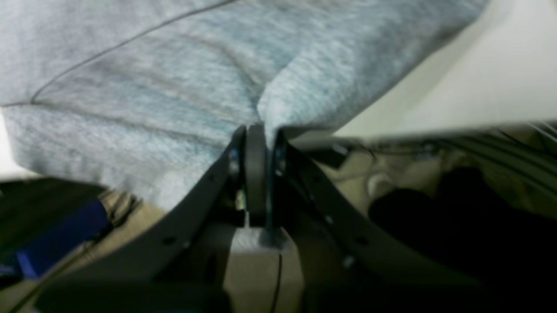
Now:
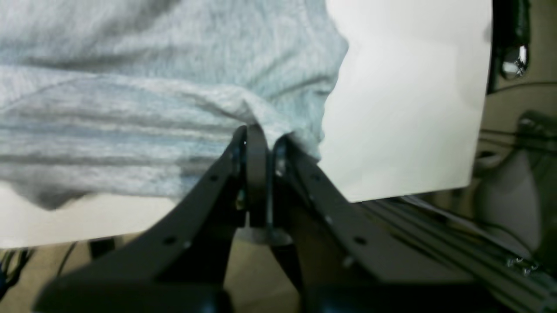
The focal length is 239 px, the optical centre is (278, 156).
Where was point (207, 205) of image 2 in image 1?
on the gripper
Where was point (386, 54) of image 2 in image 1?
out of view
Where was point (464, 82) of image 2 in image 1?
out of view
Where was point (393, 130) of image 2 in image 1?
out of view
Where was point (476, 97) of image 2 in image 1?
out of view
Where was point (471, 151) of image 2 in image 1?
out of view
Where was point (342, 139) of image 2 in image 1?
out of view
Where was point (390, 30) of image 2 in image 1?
out of view
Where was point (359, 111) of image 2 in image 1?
out of view
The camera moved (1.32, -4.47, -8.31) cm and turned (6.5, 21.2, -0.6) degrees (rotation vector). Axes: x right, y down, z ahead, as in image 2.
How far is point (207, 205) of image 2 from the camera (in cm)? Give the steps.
Match in image 1: it moves with the camera, so can't triangulate
Depth by eye ~ 7.1 cm
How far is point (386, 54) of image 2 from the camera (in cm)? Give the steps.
Match in image 1: out of view, so can't triangulate
Depth by eye ~ 20.3 cm
